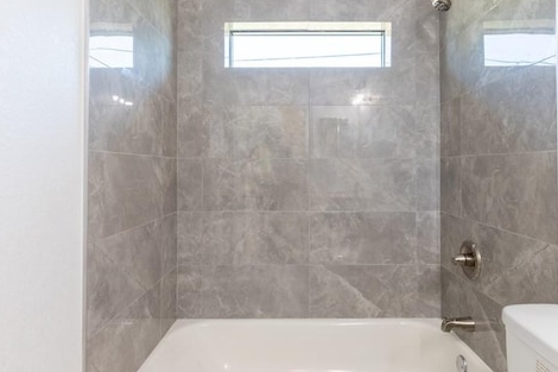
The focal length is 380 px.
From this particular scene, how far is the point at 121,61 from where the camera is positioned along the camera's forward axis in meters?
1.32

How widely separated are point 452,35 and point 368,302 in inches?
56.7

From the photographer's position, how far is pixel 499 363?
145 cm

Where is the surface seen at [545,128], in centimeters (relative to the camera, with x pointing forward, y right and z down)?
(113, 81, -17)

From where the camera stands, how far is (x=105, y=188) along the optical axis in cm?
120

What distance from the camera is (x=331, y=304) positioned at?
2.09 meters

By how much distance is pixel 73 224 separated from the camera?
104cm

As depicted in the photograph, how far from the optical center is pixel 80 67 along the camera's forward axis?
1.05 metres

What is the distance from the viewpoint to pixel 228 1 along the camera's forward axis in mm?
2024

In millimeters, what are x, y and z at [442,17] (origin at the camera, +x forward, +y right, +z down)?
(1943, 863, -892)

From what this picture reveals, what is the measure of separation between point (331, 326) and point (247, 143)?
3.50ft

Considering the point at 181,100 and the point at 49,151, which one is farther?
the point at 181,100

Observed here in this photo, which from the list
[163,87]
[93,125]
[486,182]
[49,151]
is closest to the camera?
[49,151]

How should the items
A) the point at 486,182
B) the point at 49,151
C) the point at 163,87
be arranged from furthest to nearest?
the point at 163,87 → the point at 486,182 → the point at 49,151

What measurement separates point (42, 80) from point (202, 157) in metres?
1.18

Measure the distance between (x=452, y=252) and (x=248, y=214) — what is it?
3.45ft

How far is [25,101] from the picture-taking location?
2.73 feet

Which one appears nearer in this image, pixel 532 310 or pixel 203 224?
pixel 532 310

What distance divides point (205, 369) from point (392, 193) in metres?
1.32

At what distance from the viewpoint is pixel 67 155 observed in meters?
1.00

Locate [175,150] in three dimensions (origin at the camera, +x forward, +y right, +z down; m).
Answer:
(2.03, -0.55, -0.19)

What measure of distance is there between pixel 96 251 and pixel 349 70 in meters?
1.51
